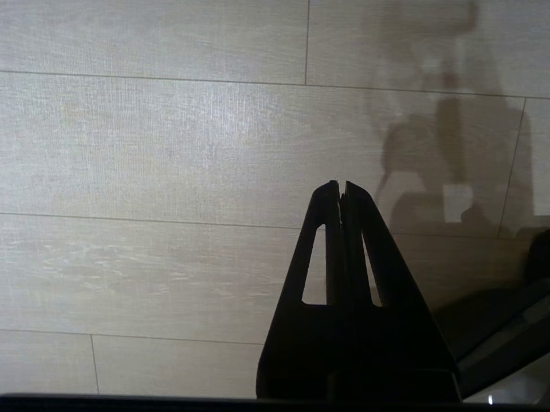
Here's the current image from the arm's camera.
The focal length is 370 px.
**Question:** From this vantage point, how far off is the spot at pixel x=92, y=139?
**Answer:** 21.0 in

**Question:** need distance the spot at pixel x=92, y=139 to the spot at pixel x=465, y=305
**Answer:** 23.1 in

**Question:** Between the spot at pixel x=479, y=277 and the spot at pixel x=484, y=73, which is further from where the shot was taken?
**Answer:** the spot at pixel x=479, y=277

**Question:** Give me the depth of the spot at pixel x=339, y=96.
**Answer:** 19.0 in

**Question:** Where along the depth axis is the spot at pixel x=306, y=95, counting from the camera?
**Answer:** 19.2 in

**Question:** What is the distance between the camera and the spot at pixel x=175, y=174?
**Answer:** 21.0 in

**Question:** Can you tell how far the spot at pixel x=465, y=305 is from the camera?
**Answer:** 21.3 in

**Question:** Estimate how far the spot at pixel x=479, y=277 lies from the spot at pixel x=339, y=96 in the physical scene.
**Answer:** 13.1 in

